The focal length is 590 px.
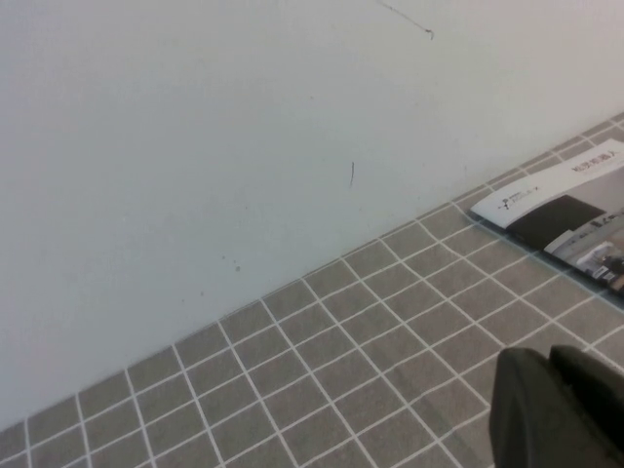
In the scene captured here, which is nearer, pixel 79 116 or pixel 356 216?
pixel 79 116

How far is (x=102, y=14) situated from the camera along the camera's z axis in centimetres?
42.6

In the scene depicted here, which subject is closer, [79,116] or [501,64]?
[79,116]

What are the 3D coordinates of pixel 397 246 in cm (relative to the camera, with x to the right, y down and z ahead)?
(10.0, 0.5, 66.2)

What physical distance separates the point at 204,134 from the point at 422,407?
291 mm

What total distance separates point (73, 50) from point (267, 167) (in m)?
0.193

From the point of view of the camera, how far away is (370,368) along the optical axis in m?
0.522

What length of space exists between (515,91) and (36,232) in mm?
515

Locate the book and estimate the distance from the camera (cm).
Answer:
(565,205), 64.6 cm

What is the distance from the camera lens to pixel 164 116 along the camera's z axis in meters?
0.483

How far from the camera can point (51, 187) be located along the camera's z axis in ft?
1.536

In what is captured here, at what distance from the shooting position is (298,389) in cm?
51.9

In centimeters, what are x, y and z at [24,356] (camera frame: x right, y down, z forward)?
(-25.2, 10.2, 52.8)

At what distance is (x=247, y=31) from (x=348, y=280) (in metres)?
0.276

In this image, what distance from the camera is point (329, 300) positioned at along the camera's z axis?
23.99 inches

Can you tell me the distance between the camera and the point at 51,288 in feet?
1.668

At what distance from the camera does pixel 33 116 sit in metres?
0.438
